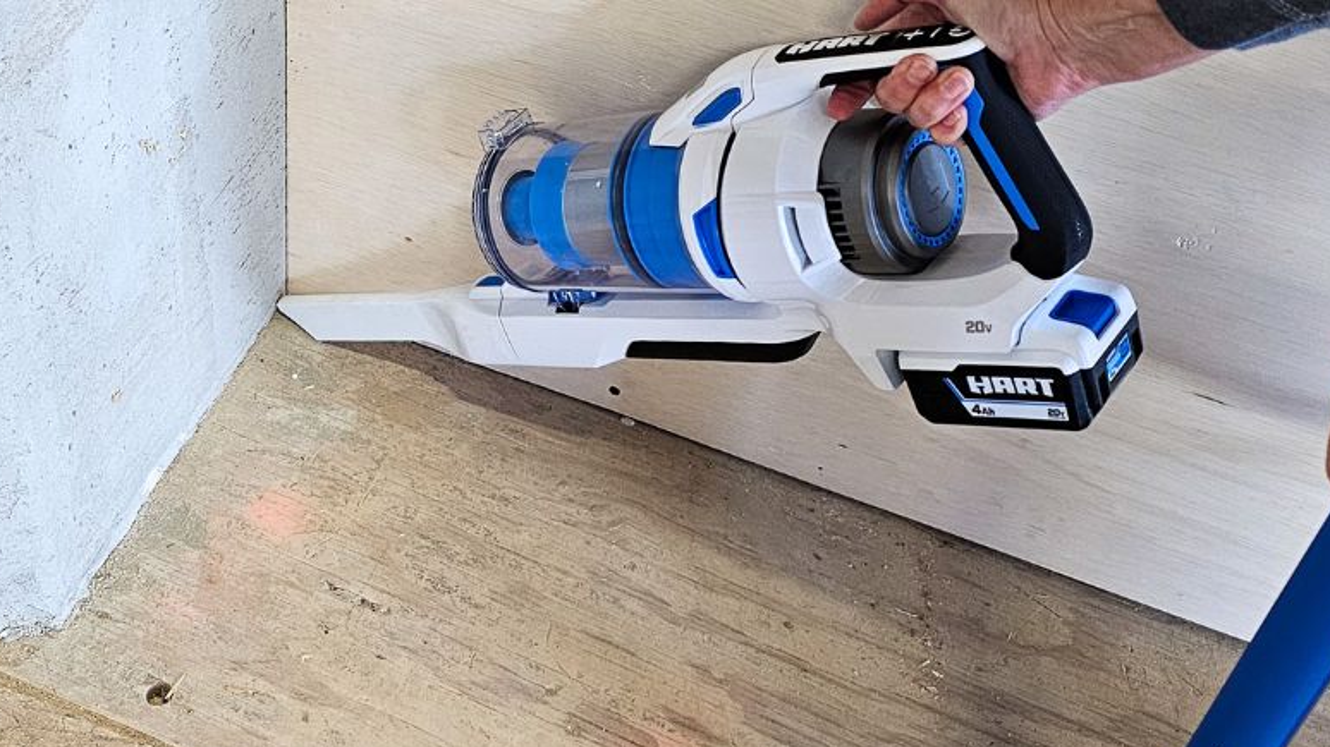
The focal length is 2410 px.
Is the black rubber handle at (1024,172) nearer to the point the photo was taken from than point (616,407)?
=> yes
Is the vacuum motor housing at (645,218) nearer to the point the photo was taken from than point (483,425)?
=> yes
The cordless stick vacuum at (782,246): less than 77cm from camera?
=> no
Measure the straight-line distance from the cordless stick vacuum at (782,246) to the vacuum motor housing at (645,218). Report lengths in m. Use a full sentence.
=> The distance separating the cordless stick vacuum at (782,246) and the vacuum motor housing at (645,218) is roughly 0.092m.
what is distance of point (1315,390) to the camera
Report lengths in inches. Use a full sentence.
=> In camera coordinates, point (1315,390) has a depth of 51.5in.
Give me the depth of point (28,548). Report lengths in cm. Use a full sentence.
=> Point (28,548) sits 134.1cm from the camera.
